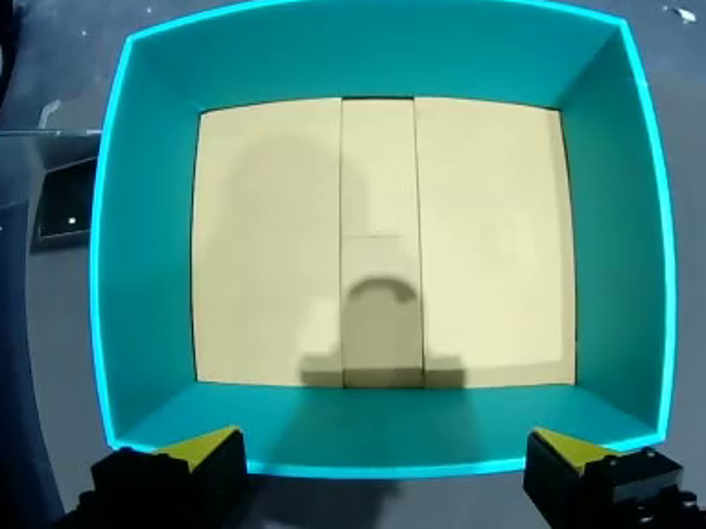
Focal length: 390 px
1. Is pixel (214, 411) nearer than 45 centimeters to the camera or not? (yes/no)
yes
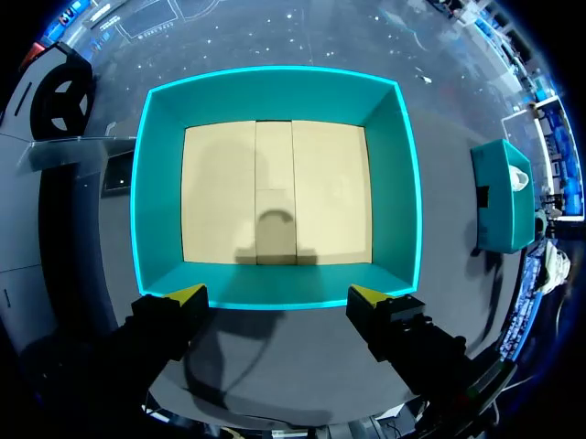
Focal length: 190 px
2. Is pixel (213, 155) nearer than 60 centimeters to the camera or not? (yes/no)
yes
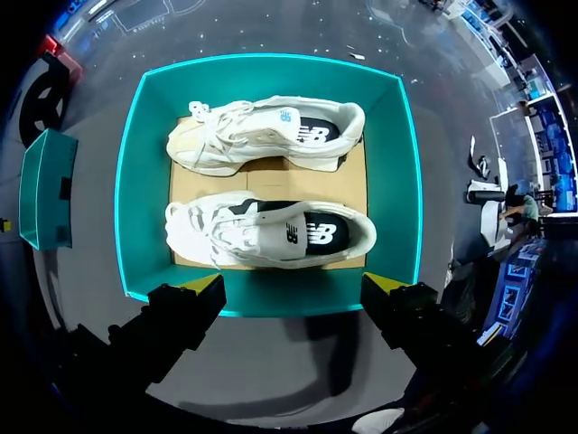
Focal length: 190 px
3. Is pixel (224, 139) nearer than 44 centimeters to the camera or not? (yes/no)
yes
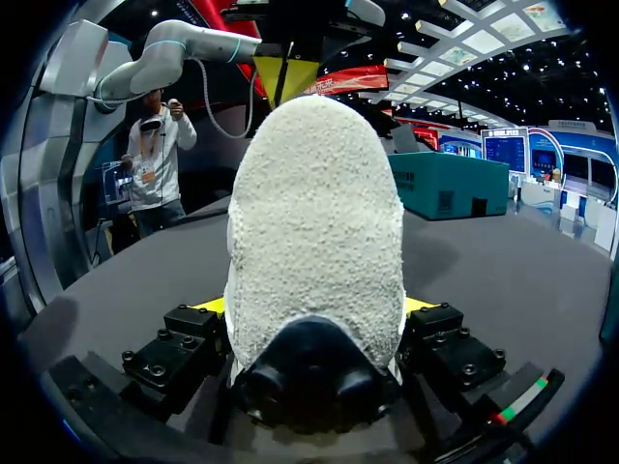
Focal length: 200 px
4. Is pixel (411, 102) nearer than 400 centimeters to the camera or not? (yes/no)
no
